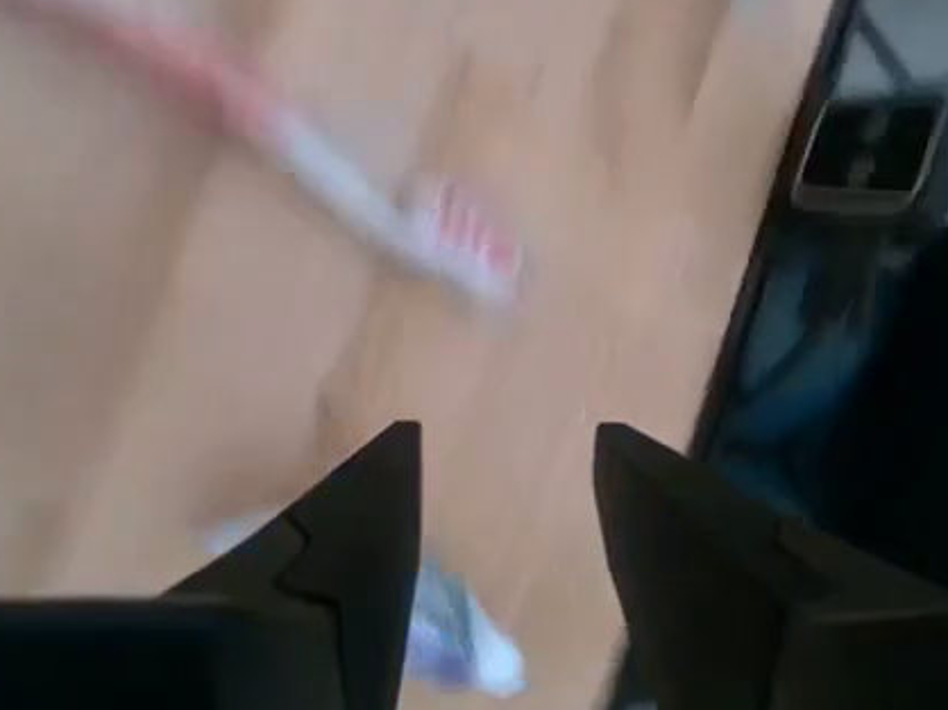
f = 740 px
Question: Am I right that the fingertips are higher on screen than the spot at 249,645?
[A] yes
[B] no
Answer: [A]

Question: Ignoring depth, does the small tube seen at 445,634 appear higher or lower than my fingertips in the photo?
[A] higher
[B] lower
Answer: [B]

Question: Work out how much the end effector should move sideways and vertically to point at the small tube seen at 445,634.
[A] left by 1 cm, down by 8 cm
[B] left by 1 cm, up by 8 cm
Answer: [A]

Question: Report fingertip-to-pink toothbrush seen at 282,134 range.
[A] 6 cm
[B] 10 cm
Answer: [B]

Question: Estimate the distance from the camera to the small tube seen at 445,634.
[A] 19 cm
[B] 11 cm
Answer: [A]

